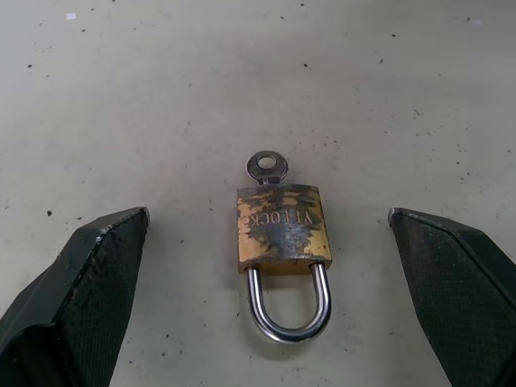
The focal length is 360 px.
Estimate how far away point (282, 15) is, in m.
0.160
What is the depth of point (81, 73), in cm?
13.9
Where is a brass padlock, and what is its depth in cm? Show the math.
Position in the image: (283, 241)
Opposite edges: (238, 247), (328, 246)
Size in the image = √((328 - 238)² + (247 - 246)²) = 90 px
True size ≈ 2.3 cm
Depth = focal length · true size / size in the image = 360 · 2.3 / 90 = 9.2 cm
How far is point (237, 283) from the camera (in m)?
0.092
